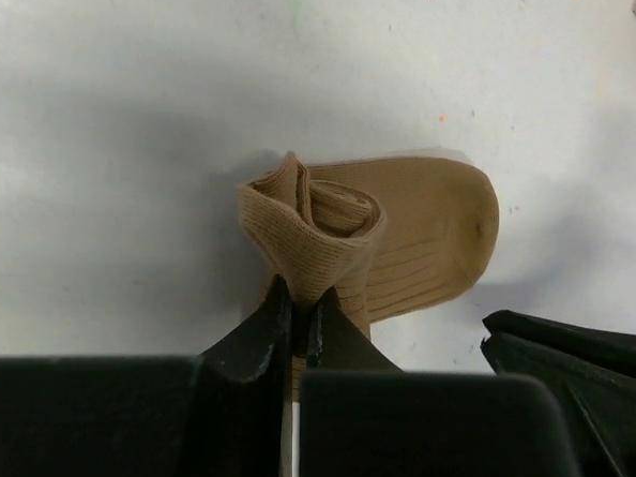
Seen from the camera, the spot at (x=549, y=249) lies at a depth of 30.5 centimeters.
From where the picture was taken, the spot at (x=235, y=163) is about 15.6 centimeters away.
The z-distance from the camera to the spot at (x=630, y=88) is 28.6 centimeters.
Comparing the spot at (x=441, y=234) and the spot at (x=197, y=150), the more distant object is the spot at (x=441, y=234).
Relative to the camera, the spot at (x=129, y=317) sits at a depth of 15.5 centimeters.
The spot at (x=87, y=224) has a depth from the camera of 13.7 centimeters.
